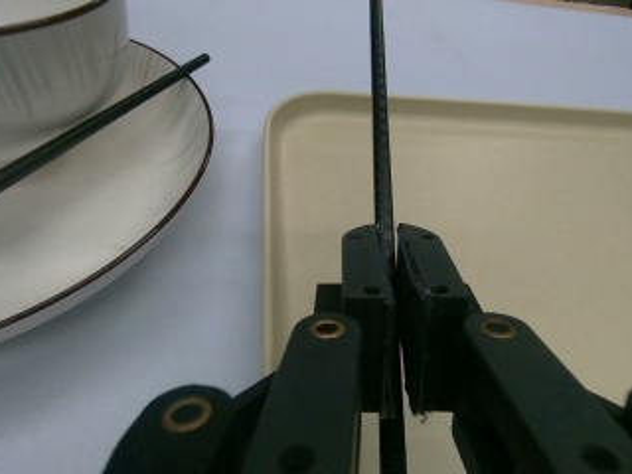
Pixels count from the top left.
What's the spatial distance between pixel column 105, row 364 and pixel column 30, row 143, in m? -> 0.076
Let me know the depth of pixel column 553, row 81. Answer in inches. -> 11.7
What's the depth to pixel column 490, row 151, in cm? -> 22.7
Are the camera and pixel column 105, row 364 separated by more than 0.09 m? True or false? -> True
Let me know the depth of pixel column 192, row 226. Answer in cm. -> 17.2
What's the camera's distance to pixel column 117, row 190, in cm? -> 17.4
